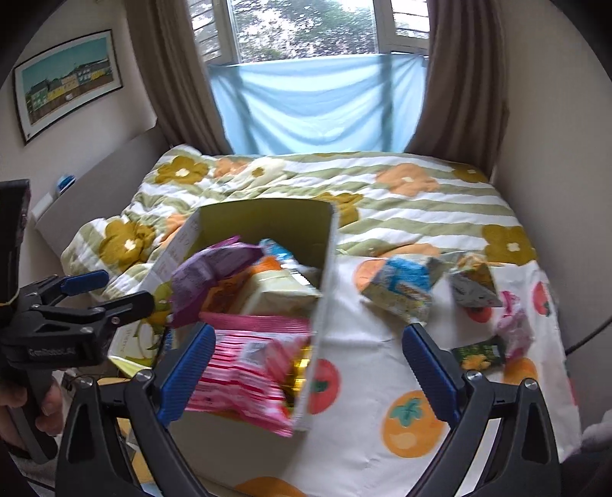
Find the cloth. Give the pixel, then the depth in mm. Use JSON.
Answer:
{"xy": [367, 328], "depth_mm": 374}

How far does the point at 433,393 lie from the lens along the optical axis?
7.8 cm

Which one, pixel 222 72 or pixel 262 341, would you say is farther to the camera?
pixel 222 72

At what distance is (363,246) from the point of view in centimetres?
77.1

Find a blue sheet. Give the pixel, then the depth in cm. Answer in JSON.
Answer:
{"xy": [314, 103], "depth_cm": 138.6}

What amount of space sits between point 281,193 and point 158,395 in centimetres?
111.6

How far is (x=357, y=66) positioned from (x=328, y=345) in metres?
1.658

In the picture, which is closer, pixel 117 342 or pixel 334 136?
pixel 117 342

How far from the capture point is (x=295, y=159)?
1291mm

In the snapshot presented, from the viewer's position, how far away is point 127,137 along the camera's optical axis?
1135mm

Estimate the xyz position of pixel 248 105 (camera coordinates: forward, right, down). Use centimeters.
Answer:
(144.6, -43.1, -115.6)

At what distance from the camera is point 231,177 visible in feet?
4.178

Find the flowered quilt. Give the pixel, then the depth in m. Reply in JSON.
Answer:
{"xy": [402, 199], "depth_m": 0.963}

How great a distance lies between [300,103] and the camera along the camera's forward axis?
1401 millimetres

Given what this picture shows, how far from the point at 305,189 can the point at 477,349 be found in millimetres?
997

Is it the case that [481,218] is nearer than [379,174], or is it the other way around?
[481,218]

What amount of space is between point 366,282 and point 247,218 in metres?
0.266

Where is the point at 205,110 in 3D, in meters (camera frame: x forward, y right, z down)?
(1.343, -0.732, -1.088)

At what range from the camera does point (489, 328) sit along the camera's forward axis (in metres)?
0.321

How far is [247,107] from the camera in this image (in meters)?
1.454
